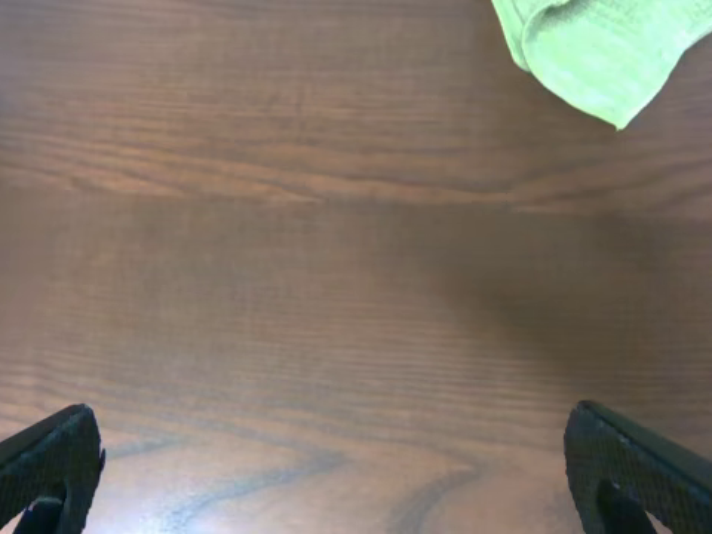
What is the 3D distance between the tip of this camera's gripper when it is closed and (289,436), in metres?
0.224

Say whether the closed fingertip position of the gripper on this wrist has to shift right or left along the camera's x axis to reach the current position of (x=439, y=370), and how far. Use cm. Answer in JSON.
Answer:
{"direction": "right", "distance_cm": 6.0}

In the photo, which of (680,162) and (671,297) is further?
(680,162)

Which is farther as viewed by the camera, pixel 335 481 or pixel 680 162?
pixel 680 162

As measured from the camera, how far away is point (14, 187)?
373 mm

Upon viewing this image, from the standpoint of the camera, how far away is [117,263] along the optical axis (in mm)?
347

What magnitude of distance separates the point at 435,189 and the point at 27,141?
344 millimetres

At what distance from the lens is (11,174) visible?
37.8 cm

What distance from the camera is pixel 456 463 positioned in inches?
11.70

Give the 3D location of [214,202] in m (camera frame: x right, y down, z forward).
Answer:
(-0.109, -0.050, 0.365)

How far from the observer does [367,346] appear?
0.323 meters

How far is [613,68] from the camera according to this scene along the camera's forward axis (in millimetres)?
366

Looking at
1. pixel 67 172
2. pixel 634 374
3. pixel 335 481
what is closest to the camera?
pixel 335 481

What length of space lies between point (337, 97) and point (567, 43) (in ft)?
0.587

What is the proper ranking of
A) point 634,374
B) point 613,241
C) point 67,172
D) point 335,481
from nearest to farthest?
point 335,481 → point 634,374 → point 613,241 → point 67,172

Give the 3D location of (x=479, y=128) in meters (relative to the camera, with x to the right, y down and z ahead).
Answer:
(0.097, -0.109, 0.384)

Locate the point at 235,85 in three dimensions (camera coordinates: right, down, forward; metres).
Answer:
(-0.104, -0.156, 0.405)

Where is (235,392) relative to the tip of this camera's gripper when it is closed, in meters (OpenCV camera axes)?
(-0.073, 0.048, 0.218)

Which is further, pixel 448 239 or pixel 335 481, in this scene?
pixel 448 239

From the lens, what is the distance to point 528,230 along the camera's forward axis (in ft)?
1.153

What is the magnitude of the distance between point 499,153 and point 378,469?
0.244 m

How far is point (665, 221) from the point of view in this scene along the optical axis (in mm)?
353

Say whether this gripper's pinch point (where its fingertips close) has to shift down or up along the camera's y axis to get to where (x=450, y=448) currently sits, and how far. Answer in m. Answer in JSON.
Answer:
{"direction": "down", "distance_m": 0.077}

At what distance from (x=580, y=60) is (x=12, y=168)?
46.1cm

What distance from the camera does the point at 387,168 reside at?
37.3 centimetres

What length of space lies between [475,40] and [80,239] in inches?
14.27

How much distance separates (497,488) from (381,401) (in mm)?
84
